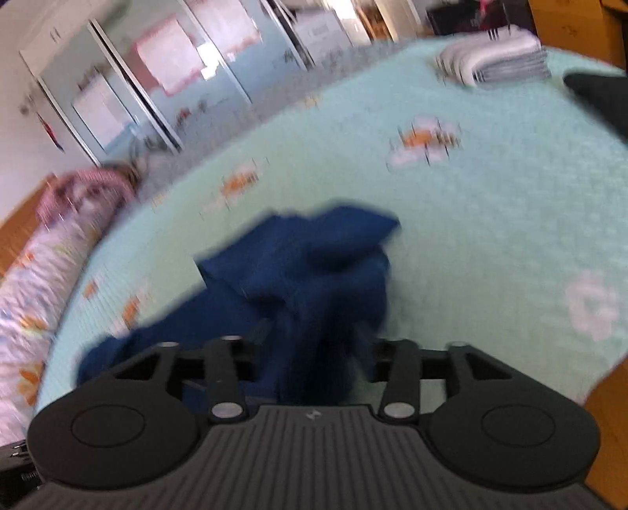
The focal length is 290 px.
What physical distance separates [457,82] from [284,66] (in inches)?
80.10

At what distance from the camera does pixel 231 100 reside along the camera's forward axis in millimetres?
2078

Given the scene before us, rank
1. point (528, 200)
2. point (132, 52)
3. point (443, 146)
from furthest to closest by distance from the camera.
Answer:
point (132, 52), point (443, 146), point (528, 200)

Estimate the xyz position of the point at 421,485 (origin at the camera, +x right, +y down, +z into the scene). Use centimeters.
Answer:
(1.8, 3.9, 3.6)

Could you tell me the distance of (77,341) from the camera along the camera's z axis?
51.1 cm

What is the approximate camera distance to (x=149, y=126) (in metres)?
1.999

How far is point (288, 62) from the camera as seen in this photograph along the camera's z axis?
2.005 metres

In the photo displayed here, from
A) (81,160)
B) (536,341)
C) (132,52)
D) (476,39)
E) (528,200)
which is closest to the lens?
(536,341)

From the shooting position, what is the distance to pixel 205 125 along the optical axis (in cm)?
214.3

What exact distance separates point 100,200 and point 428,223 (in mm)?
1408

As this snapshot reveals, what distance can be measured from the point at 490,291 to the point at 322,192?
26.6 cm

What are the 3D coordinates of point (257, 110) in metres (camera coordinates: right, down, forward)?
(-0.244, -0.617, 1.114)

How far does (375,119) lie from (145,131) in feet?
7.566

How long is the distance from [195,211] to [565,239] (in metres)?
0.642

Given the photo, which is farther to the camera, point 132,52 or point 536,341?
point 132,52

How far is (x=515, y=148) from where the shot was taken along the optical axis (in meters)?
0.269

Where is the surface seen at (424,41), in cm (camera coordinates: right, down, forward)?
(39.4, -77.6, 79.4)

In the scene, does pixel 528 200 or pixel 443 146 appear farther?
pixel 443 146

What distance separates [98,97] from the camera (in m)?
1.682

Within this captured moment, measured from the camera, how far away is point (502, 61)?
1.129 ft

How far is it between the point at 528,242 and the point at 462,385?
0.644ft

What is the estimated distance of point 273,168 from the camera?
1.790 ft

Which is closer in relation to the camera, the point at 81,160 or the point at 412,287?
the point at 412,287
